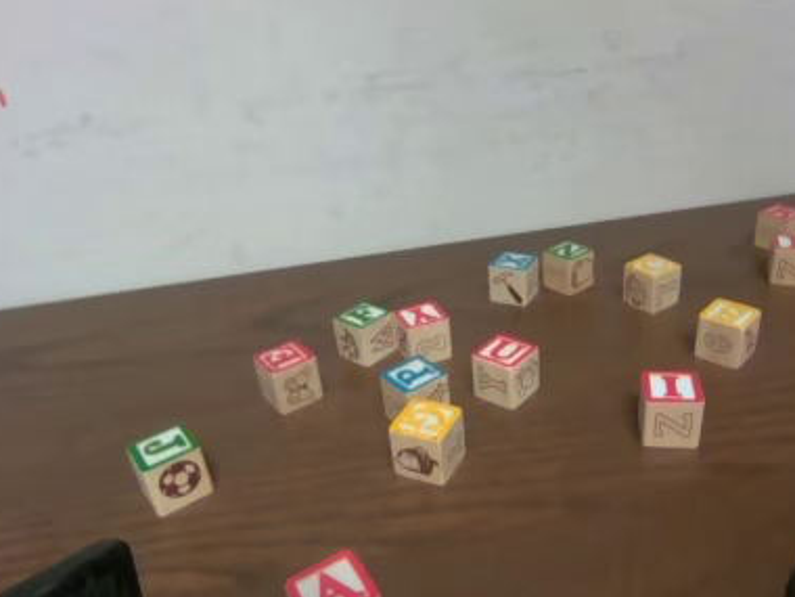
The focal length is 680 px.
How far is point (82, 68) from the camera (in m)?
0.521
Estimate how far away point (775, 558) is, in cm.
30.0
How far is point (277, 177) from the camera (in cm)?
58.7
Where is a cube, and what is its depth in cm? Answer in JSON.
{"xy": [168, 461], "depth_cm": 34.1}
